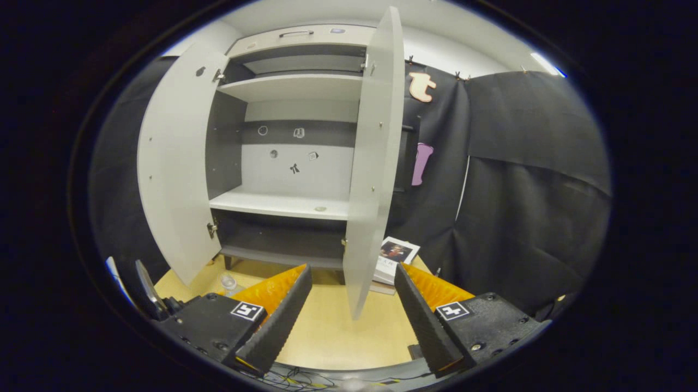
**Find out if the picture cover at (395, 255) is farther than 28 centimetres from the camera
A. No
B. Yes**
B

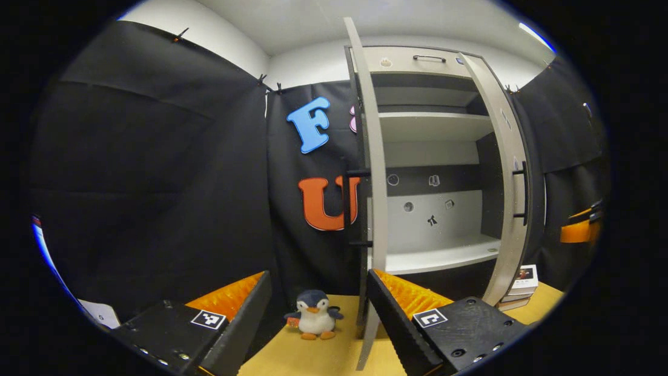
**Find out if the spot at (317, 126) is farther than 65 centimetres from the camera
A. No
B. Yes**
B

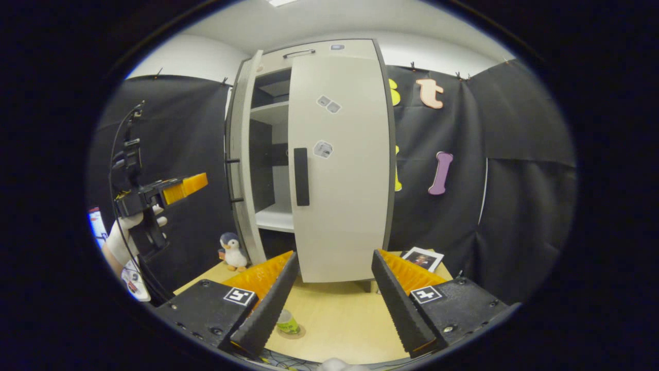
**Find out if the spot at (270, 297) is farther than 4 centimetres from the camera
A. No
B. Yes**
B

